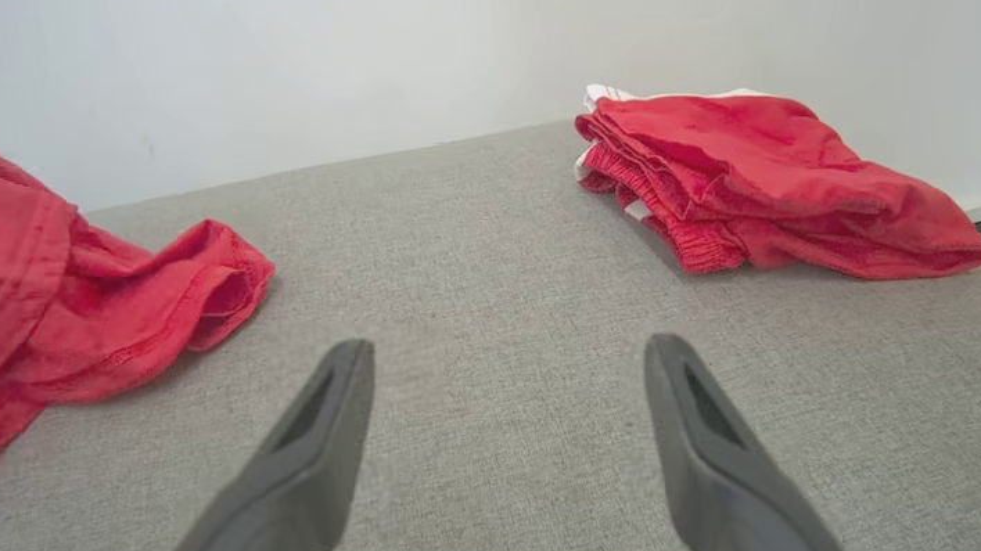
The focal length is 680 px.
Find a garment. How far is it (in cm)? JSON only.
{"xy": [726, 168], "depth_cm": 28.6}
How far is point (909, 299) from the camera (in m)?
0.300
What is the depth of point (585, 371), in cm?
27.1
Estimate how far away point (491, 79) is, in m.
0.666
